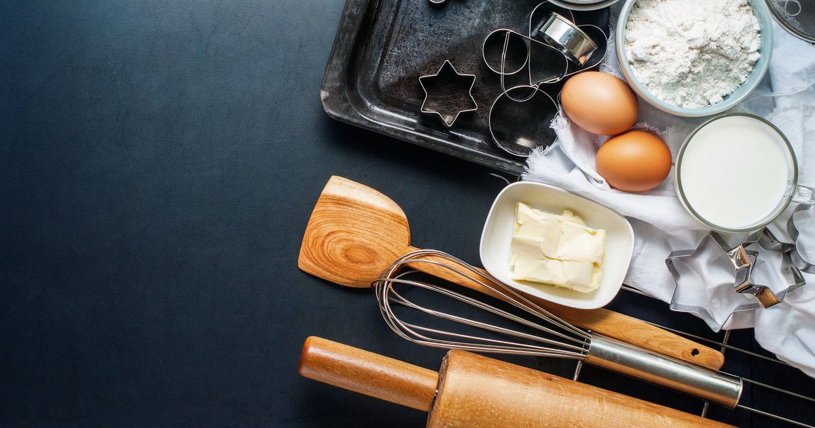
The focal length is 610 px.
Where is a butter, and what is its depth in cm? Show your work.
Location: (557, 249)
Endpoints: (514, 231), (602, 272)
Size in the image = √((602 − 514)² + (272 − 231)²) = 97 px
True size ≈ 7.0 cm
Depth = focal length × true size / size in the image = 610 × 7.0 / 97 = 44.0 cm
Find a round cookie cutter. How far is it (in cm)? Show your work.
Location: (568, 38)
Endpoints: (546, 21), (590, 56)
Size in the image = √((590 − 546)² + (56 − 21)²) = 56 px
True size ≈ 4.1 cm
Depth = focal length × true size / size in the image = 610 × 4.1 / 56 = 44.7 cm
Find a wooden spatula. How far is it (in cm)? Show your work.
Location: (386, 238)
Endpoints: (310, 219), (721, 362)
Size in the image = √((721 − 310)² + (362 − 219)²) = 435 px
True size ≈ 33.6 cm
Depth = focal length × true size / size in the image = 610 × 33.6 / 435 = 47.1 cm
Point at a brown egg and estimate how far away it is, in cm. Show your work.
Location: (600, 102)
Endpoints: (563, 89), (636, 117)
Size in the image = √((636 − 563)² + (117 − 89)²) = 78 px
True size ≈ 5.4 cm
Depth = focal length × true size / size in the image = 610 × 5.4 / 78 = 42.2 cm
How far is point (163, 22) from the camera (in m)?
0.494
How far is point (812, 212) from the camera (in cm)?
43.2
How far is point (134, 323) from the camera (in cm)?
48.8
